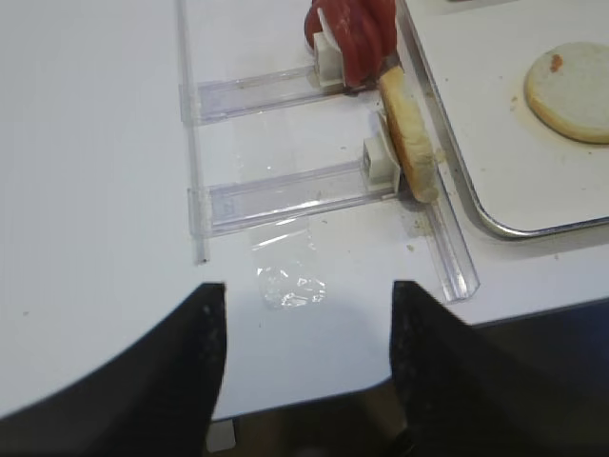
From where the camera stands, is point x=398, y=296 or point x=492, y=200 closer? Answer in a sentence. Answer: Depth-wise, of point x=398, y=296 and point x=492, y=200, the nearer is point x=398, y=296.
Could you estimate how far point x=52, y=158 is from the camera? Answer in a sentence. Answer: In this image, the depth of point x=52, y=158 is roughly 0.380 m.
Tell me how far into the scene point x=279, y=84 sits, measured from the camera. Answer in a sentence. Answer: The camera sees point x=279, y=84 at a depth of 0.396 m.
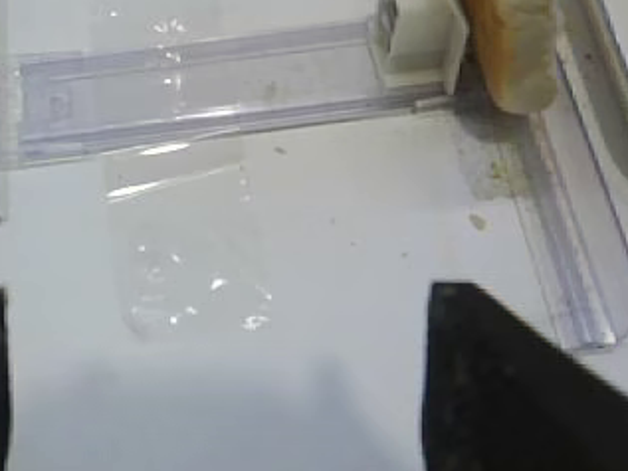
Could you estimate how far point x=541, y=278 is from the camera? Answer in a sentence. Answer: In this image, the depth of point x=541, y=278 is roughly 0.292 m.
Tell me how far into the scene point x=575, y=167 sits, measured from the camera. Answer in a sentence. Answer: The camera sees point x=575, y=167 at a depth of 0.307 m.
